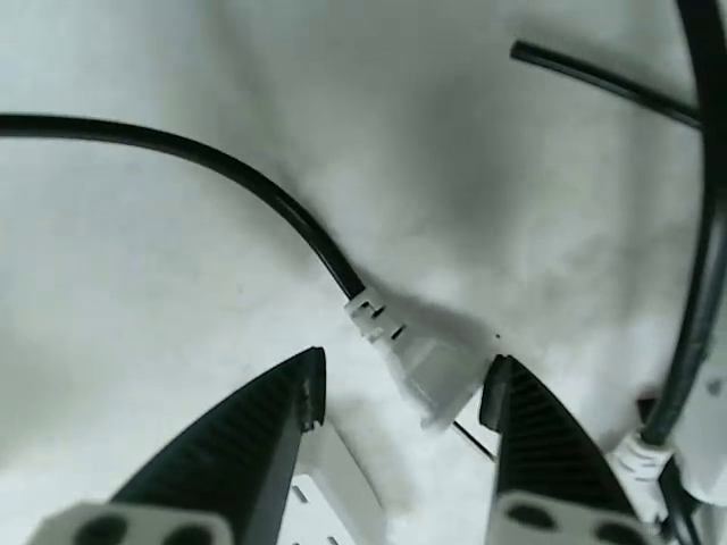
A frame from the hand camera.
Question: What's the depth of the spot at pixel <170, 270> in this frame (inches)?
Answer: Roughly 5.6 inches

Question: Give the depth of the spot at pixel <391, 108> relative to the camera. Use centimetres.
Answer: Roughly 10.5 centimetres

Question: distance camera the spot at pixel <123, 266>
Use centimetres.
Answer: Roughly 14.5 centimetres

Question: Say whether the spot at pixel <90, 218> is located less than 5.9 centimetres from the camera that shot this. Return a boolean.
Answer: False

